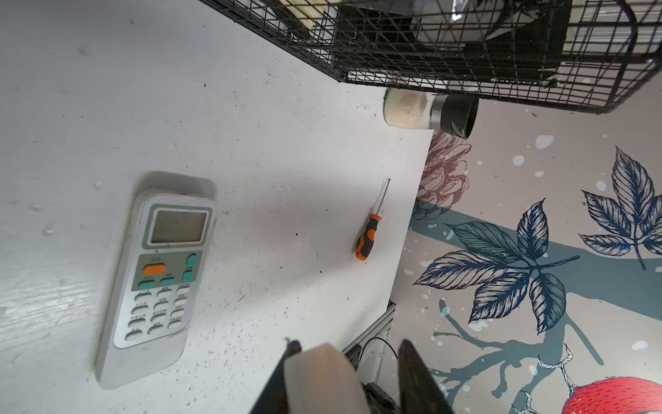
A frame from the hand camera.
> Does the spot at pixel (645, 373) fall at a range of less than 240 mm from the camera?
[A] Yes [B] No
B
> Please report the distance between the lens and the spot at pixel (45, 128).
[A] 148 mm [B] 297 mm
A
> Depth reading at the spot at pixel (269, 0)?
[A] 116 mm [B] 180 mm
B
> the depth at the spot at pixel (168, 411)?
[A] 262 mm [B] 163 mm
A
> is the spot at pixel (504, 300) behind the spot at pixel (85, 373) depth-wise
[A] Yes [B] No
A
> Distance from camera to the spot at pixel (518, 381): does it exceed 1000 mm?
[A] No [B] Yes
A
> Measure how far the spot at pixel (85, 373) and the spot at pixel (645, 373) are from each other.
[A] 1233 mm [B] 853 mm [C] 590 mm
B
